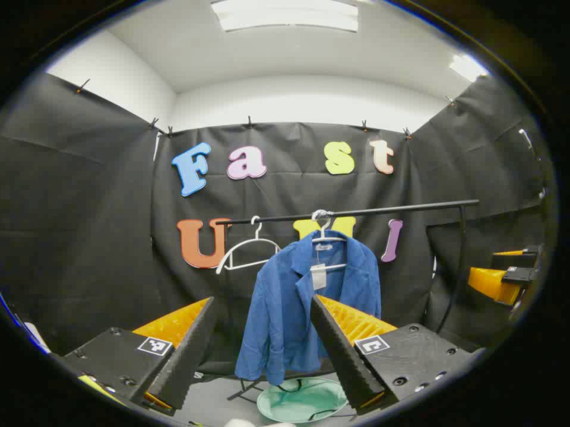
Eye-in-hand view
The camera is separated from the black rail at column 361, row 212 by 46.3cm.
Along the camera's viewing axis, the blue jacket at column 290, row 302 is 44.8cm out.
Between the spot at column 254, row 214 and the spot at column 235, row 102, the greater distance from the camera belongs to the spot at column 235, row 102.
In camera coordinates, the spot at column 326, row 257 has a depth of 50.9cm.
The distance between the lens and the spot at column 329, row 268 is 49.2cm.
